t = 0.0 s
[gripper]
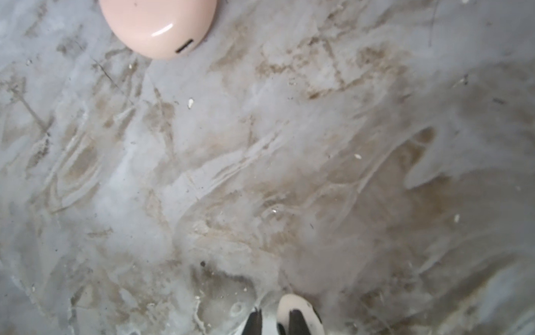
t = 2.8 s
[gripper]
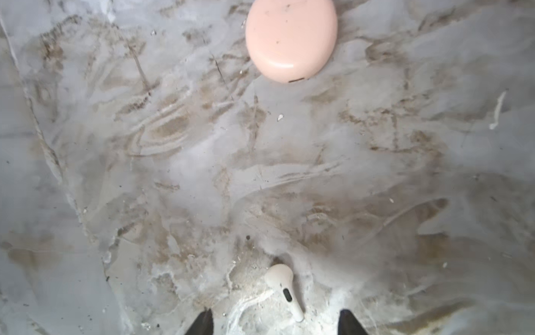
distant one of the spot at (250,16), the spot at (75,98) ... The spot at (75,98).
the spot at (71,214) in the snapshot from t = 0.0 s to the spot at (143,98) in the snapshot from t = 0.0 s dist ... 78 mm.
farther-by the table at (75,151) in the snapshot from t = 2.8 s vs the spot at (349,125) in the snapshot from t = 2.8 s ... 49 mm.
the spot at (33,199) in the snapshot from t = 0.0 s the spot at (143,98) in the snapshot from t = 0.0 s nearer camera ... The spot at (143,98) in the snapshot from t = 0.0 s.
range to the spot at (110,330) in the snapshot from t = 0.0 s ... 145 mm.
